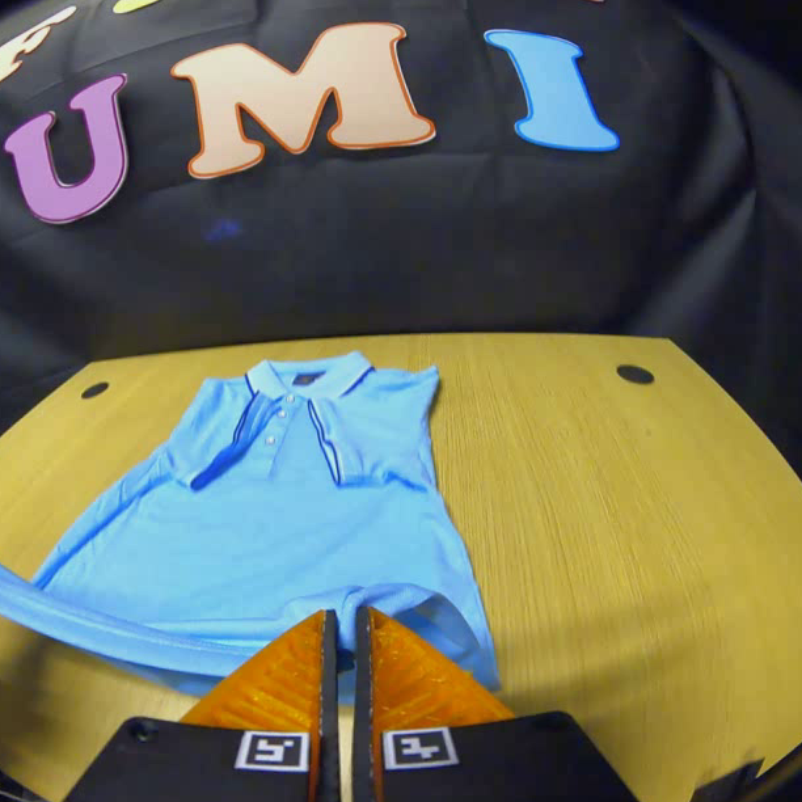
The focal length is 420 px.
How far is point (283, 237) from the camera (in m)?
0.541
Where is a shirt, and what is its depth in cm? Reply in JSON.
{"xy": [274, 522], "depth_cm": 32.7}
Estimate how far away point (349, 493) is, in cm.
34.8
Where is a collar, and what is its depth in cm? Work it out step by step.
Position in the image: (343, 371)
Opposite edges: (250, 383), (368, 371)
Span in pixels = √((368 - 250)² + (383 - 371)²) = 119 px
Actual span ≈ 15.9 cm
Depth = focal length × actual span / span in pixels = 420 × 15.9 / 119 = 56.1 cm
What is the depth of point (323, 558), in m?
0.289
